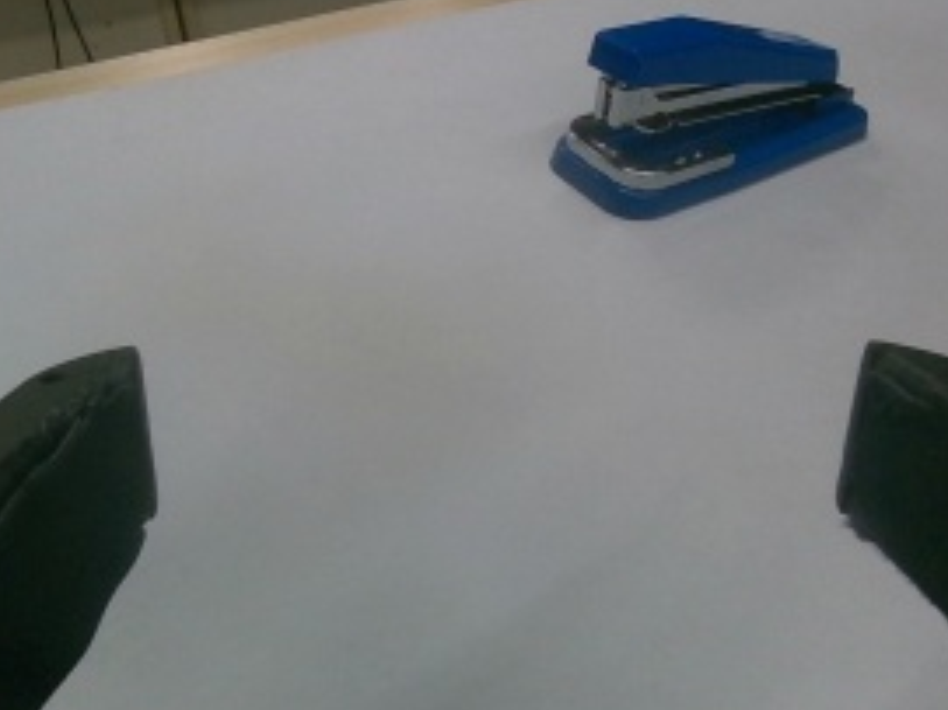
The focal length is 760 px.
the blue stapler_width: 2.6 in.
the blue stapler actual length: 4.6 in.
